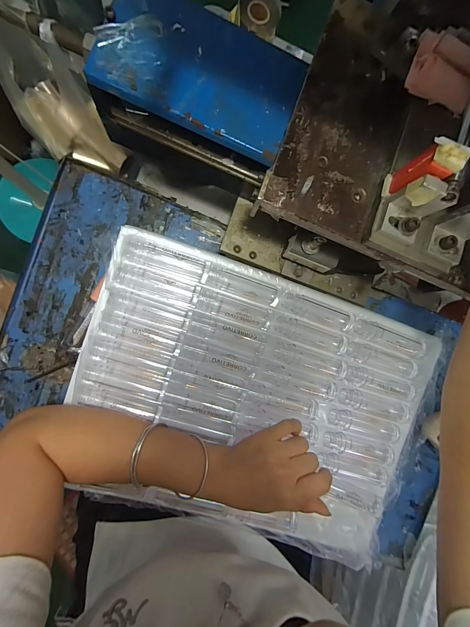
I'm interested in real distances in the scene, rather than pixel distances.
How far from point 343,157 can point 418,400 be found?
311 millimetres

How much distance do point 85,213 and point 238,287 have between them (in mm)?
220

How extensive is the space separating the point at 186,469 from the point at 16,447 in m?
0.15

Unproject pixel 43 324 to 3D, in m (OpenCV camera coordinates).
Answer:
(-0.248, 0.014, 0.359)

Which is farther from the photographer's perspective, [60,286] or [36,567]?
[60,286]

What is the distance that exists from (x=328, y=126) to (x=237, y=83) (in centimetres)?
9.0

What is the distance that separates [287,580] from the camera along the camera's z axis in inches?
8.52

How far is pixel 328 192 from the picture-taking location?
0.762 feet

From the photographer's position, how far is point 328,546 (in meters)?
0.35

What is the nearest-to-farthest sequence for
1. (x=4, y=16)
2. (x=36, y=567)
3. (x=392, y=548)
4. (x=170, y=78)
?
(x=36, y=567), (x=170, y=78), (x=4, y=16), (x=392, y=548)

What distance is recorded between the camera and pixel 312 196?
0.23m

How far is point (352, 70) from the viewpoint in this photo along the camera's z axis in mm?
238

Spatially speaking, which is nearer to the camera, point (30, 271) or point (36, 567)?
point (36, 567)

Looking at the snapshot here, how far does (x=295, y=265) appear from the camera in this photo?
13.48 inches

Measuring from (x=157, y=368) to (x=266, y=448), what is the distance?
0.14m

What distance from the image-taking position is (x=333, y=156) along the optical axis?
0.23 meters

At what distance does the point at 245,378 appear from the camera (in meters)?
0.33

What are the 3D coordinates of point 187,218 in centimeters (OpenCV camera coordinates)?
(-6.5, -12.9, 37.7)

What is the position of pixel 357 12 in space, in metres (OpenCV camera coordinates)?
(0.105, -0.259, 0.238)

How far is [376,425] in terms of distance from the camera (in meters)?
0.36

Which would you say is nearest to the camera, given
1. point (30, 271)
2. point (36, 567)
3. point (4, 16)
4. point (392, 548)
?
point (36, 567)

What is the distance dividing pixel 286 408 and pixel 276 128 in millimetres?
287
